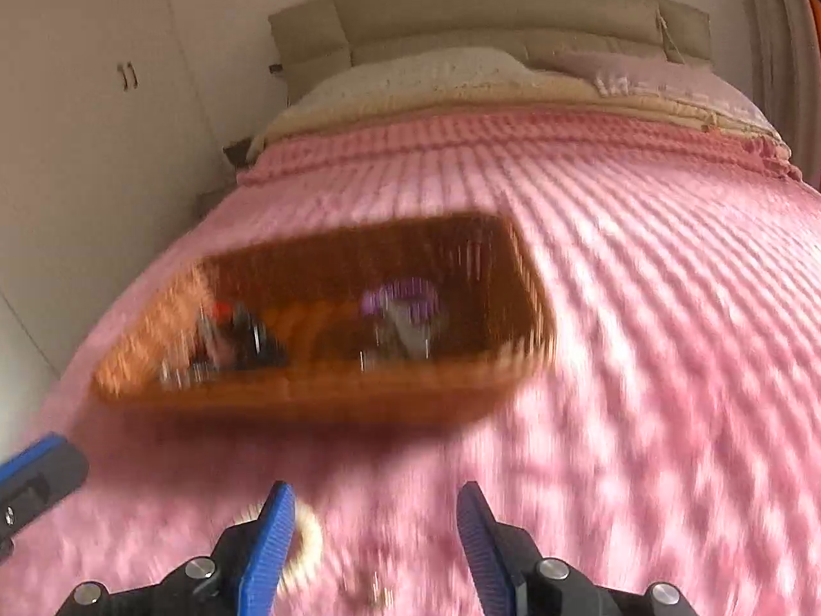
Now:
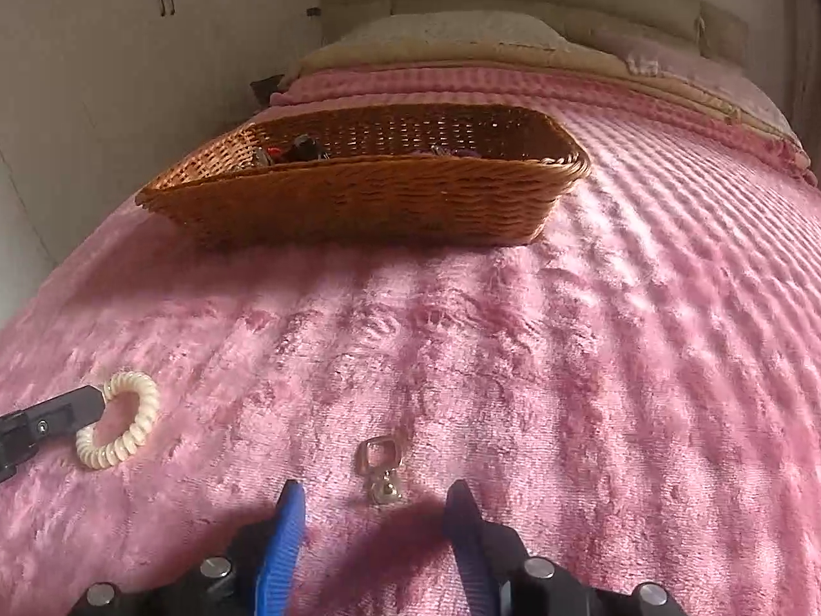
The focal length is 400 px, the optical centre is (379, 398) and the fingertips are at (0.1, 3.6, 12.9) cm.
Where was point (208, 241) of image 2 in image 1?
[171, 416]
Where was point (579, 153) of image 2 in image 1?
[543, 321]
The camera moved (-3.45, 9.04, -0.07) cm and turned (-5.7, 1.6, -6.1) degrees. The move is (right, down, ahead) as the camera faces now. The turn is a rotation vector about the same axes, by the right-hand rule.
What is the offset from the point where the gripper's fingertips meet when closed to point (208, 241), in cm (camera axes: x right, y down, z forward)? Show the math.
Match in image 1: (171, 416)
Lens distortion: too large to triangulate
Depth by eye ≈ 25.2 cm
Right of the camera ≈ -12.3 cm
Down from the camera ≈ -11.2 cm
Offset = (right, down, depth) − fingertips = (-12.3, -11.2, 25.2) − (0.1, 3.6, 12.9) = (-12.4, -14.8, 12.3) cm
Would closing now pinch that exact spot? no
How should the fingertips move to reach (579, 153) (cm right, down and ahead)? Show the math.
Match in image 1: (543, 321)
Lens distortion: too large to triangulate
Depth by eye ≈ 16.7 cm
Right of the camera ≈ 10.9 cm
Down from the camera ≈ -13.3 cm
Offset = (right, down, depth) − fingertips = (10.9, -13.3, 16.7) − (0.1, 3.6, 12.9) = (10.8, -16.9, 3.8) cm
Would closing now pinch that exact spot? no
